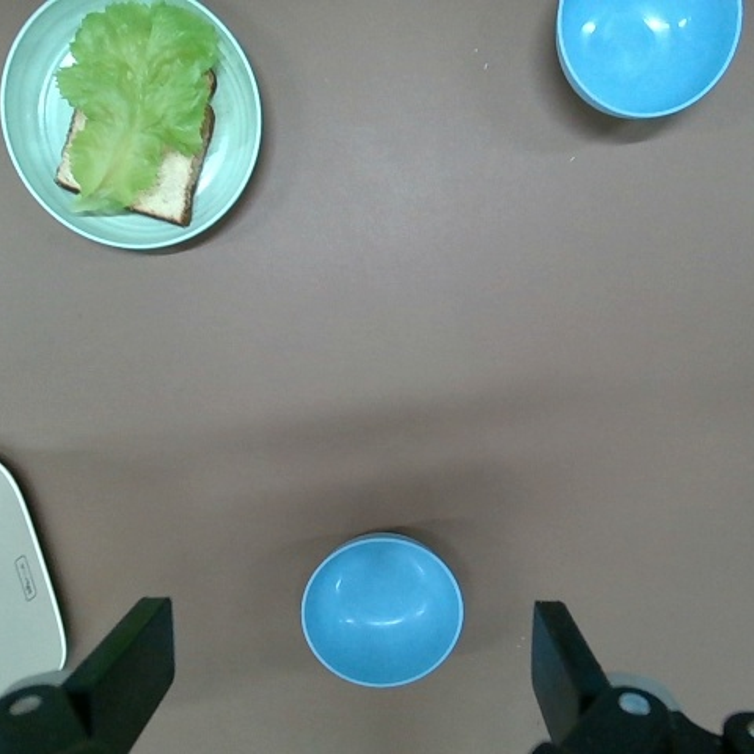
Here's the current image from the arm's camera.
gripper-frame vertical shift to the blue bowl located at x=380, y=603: down 16.8 centimetres
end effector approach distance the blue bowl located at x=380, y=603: 36.6 centimetres
